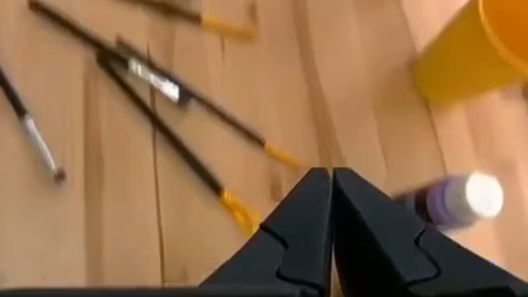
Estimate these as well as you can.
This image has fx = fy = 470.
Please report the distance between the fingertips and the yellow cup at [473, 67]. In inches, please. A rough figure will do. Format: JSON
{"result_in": 11}
